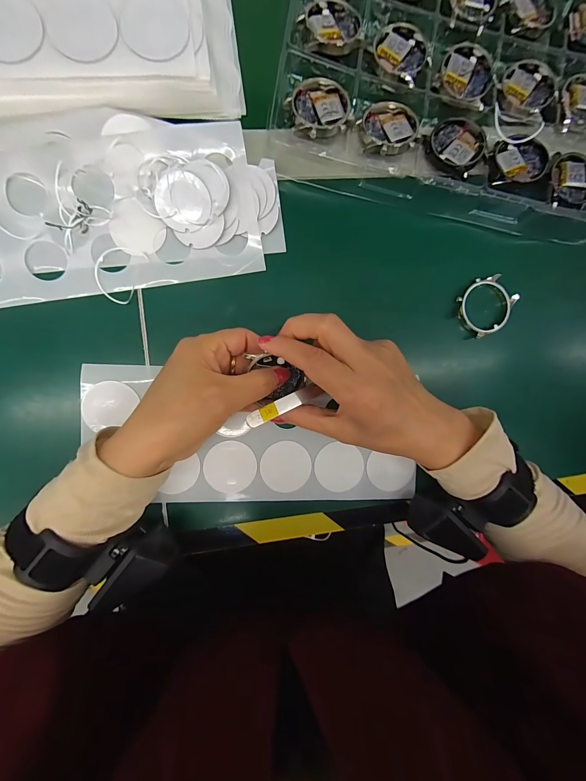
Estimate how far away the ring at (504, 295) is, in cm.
27.2
